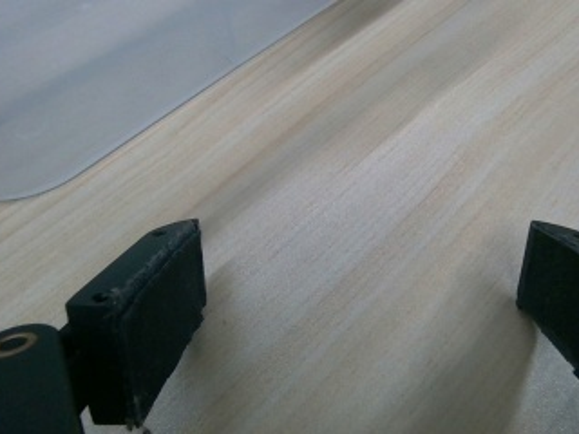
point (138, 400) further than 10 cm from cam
nope

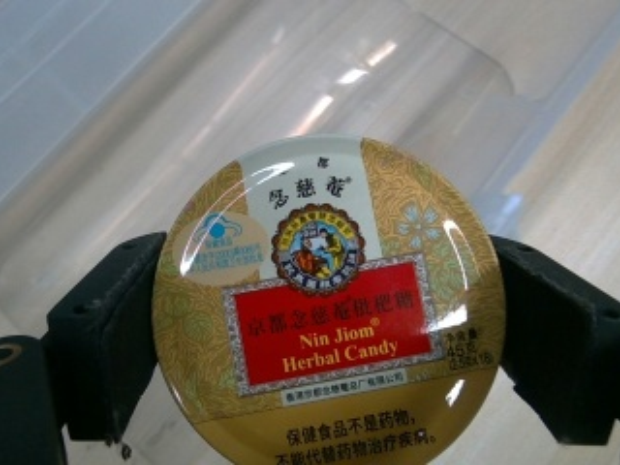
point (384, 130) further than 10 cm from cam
yep

